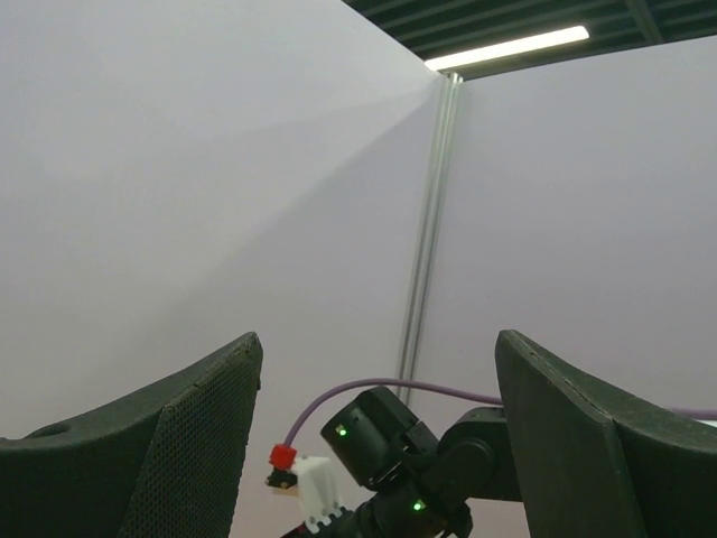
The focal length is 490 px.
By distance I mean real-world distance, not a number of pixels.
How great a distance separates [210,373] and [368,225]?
783 mm

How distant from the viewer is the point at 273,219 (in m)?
0.74

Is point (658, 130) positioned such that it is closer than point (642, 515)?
No

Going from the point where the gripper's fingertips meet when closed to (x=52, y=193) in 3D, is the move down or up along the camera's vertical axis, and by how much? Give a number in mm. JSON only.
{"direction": "up", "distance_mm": 102}

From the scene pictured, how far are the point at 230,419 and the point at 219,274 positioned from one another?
59.0cm

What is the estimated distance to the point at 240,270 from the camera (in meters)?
0.71

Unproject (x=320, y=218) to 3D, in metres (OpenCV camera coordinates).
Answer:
(-0.061, -0.084, 0.803)

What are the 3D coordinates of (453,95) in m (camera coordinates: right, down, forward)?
(0.195, -0.354, 0.983)

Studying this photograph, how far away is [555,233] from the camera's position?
825 mm

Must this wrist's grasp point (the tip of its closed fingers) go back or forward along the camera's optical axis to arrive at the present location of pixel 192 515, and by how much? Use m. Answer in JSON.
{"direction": "back", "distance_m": 0.055}

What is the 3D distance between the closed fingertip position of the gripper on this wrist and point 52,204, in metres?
0.53

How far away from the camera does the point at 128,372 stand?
1.985 feet

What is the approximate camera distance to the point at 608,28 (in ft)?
8.26

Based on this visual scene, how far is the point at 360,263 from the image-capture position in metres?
0.87

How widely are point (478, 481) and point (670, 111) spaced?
2.241ft

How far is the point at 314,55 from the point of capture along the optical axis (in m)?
0.77

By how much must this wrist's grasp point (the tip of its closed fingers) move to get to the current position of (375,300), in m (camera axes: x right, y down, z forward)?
(0.026, 0.040, 0.760)

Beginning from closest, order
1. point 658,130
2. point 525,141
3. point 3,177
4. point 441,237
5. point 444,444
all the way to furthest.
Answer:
1. point 444,444
2. point 3,177
3. point 658,130
4. point 525,141
5. point 441,237

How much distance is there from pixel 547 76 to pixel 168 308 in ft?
2.48

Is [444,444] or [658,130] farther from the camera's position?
[658,130]

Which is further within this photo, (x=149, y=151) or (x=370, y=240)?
(x=370, y=240)

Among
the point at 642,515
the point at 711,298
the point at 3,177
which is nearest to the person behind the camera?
the point at 642,515

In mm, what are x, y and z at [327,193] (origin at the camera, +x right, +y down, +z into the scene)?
(-50, -125, 809)

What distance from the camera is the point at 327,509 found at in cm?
44.2

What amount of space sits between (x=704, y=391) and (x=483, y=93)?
25.84 inches

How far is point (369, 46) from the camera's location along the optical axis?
0.84 meters

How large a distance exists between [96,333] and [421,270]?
0.59 m
